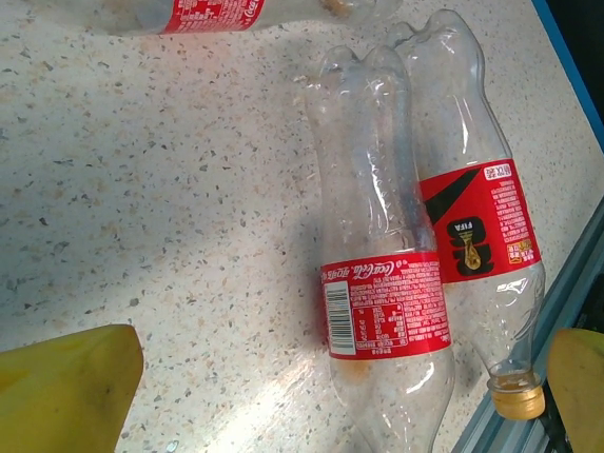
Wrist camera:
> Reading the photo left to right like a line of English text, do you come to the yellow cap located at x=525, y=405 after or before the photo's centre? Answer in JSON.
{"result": "after"}
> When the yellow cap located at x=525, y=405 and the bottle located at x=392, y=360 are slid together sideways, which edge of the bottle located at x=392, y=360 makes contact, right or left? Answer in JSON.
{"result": "right"}
